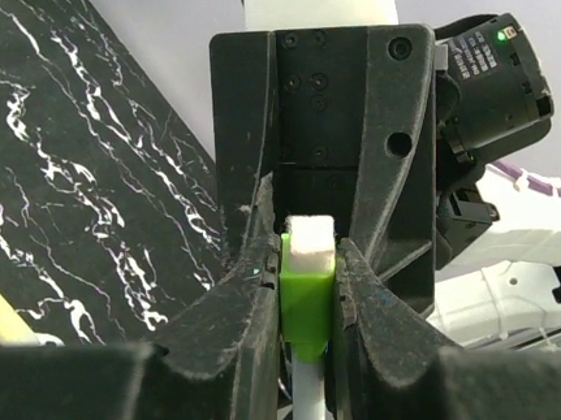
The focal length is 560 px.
the surface at [332, 327] z-depth (centimetres)	12.8
the surface at [292, 39] z-depth (centimetres)	19.8
the surface at [499, 194] z-depth (centimetres)	35.7
the surface at [272, 64] z-depth (centimetres)	19.2
